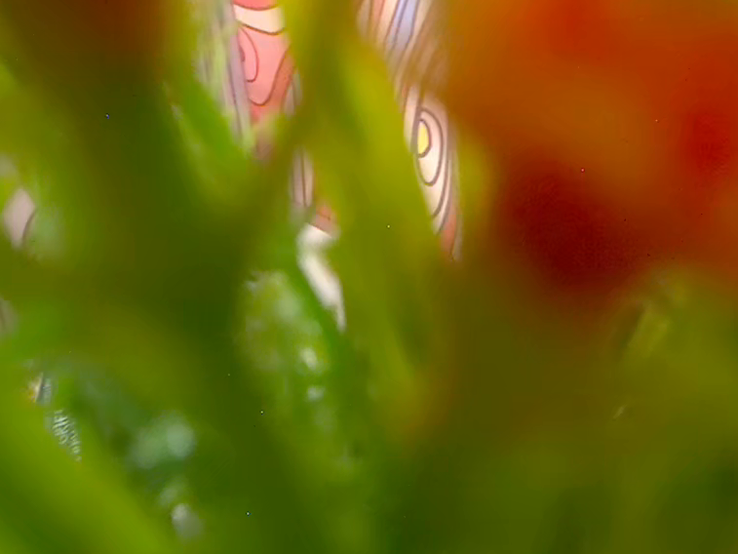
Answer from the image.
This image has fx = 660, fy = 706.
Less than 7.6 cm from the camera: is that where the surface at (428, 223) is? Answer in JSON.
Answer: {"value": true}
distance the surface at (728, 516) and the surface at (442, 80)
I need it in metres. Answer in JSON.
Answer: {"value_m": 0.04}
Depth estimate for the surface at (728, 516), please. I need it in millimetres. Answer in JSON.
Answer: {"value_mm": 49}
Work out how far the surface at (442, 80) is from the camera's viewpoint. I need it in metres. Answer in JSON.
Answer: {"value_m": 0.05}
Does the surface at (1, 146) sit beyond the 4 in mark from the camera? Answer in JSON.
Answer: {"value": false}
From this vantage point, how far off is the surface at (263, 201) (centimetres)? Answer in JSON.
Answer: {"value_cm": 5}
